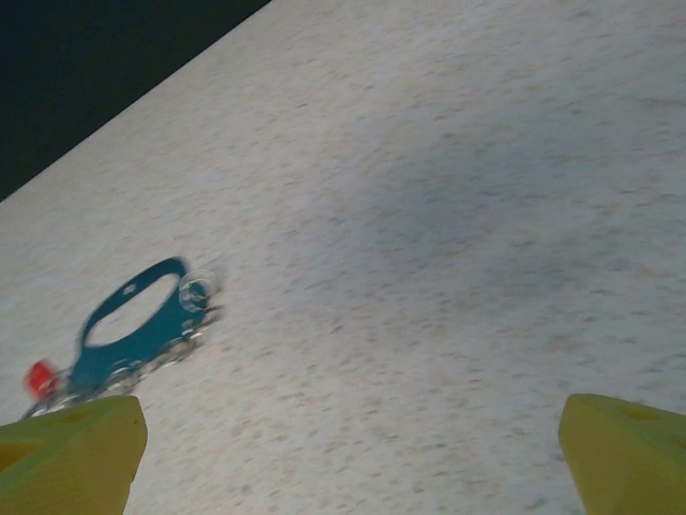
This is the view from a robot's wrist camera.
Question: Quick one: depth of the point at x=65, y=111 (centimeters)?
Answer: 45.5

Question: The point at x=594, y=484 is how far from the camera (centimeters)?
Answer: 8.2

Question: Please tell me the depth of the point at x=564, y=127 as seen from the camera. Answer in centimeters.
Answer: 22.3

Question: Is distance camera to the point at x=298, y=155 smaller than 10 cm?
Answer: No.

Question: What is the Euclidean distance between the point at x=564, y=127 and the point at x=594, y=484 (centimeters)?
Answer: 19.4

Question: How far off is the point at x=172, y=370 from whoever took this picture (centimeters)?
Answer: 28.8

